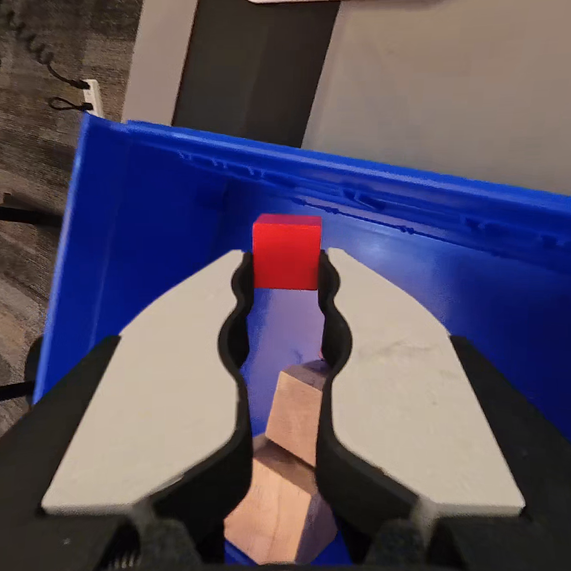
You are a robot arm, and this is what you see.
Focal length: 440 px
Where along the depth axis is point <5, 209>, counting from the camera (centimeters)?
Its depth is about 162 cm.

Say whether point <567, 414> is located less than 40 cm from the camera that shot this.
yes

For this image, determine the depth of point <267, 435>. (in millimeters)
Roughly 237 mm from the viewpoint.

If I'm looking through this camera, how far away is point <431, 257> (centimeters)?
Estimated at 23 cm.

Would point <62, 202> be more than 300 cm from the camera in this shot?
no

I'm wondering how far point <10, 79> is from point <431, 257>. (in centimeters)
About 230 cm, straight-line.

